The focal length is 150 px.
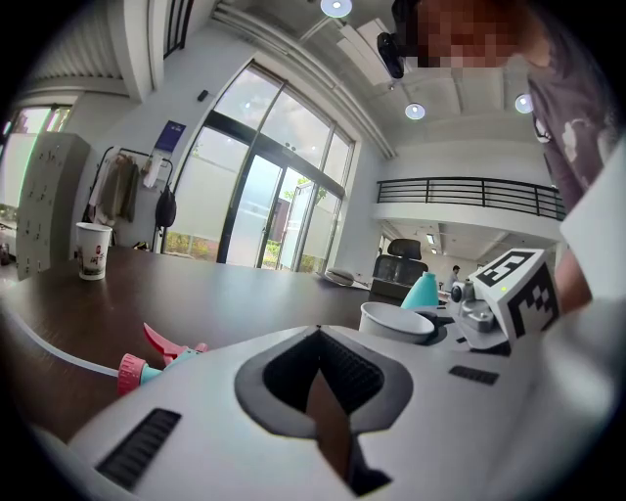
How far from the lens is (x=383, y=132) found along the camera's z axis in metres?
3.88

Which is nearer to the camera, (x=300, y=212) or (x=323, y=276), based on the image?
(x=323, y=276)

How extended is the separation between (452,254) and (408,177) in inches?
158.93

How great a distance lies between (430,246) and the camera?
5.13 metres

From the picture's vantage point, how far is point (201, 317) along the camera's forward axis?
17.5cm

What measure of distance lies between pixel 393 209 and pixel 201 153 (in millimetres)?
4624

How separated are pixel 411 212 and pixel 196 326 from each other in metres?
4.51

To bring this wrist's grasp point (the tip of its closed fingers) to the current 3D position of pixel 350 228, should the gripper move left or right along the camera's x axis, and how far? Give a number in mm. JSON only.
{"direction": "right", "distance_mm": 943}

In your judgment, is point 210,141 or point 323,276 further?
point 210,141

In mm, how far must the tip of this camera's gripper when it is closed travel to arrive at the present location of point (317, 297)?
322

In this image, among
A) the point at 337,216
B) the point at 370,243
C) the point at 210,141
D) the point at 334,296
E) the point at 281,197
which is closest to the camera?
the point at 334,296

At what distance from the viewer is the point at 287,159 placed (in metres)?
2.67

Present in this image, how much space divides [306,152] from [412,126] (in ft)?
12.67

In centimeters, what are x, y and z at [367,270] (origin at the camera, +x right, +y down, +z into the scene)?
(173.0, 66.1, 475.1)

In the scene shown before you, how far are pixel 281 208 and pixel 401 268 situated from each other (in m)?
2.69

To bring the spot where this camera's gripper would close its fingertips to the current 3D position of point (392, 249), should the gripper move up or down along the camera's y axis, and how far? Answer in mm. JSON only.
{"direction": "up", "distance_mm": 71}

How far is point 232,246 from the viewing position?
2403 mm

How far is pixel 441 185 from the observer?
300.2 cm

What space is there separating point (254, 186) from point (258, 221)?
657mm

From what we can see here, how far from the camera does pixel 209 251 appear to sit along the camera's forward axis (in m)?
2.18

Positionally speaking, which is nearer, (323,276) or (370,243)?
(323,276)

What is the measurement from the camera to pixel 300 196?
3.43m

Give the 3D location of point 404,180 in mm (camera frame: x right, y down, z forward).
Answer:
(2641, -2094, 3754)

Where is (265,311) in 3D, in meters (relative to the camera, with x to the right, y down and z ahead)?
(-0.095, 0.115, 0.260)

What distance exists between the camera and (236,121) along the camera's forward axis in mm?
1903

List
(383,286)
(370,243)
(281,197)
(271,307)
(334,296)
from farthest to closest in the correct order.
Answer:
(370,243)
(281,197)
(383,286)
(334,296)
(271,307)

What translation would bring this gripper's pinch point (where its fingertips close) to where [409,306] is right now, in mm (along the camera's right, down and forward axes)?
(171, 53, 134)
